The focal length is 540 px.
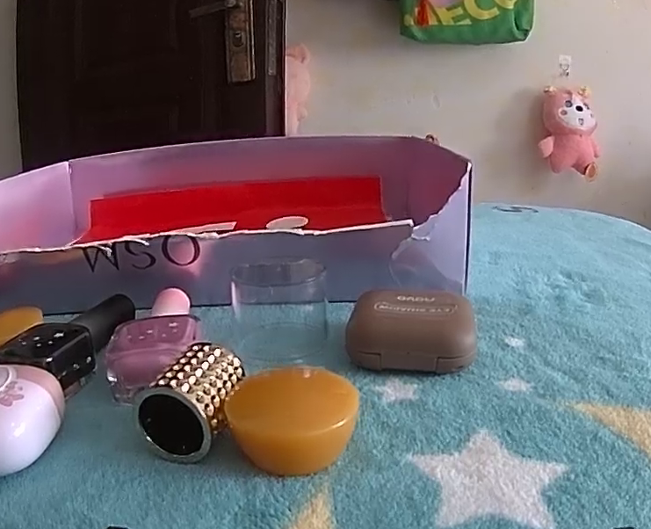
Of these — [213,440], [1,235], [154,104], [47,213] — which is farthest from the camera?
[154,104]

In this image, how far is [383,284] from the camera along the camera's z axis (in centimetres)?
25.1

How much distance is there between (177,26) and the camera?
105.8cm

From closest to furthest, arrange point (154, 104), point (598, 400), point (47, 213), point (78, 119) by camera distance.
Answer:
point (598, 400)
point (47, 213)
point (154, 104)
point (78, 119)

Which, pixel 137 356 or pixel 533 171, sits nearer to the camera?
pixel 137 356

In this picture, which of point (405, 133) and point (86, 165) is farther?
point (405, 133)

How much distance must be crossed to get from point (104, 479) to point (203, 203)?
33.2 cm

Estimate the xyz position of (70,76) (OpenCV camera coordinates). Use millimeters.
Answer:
(-640, -504, 1205)

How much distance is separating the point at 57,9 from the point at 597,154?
1.463 meters

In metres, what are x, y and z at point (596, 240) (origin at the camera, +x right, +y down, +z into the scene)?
(0.214, -0.027, 0.392)

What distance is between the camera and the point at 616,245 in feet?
1.240

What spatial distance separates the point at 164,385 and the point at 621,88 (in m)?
1.497

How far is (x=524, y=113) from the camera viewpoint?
51.43 inches

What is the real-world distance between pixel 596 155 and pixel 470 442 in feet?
4.526

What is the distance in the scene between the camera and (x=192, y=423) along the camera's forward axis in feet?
0.461

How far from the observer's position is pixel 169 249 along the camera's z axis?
238mm

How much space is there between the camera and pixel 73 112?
1.234 meters

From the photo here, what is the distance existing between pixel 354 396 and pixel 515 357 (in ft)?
0.282

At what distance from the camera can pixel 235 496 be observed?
126 mm

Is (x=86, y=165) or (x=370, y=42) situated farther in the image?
(x=370, y=42)

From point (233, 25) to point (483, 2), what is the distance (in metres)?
0.550

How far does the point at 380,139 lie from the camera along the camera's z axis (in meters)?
0.439

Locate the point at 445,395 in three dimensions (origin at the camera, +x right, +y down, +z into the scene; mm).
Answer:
(40, 43, 170)
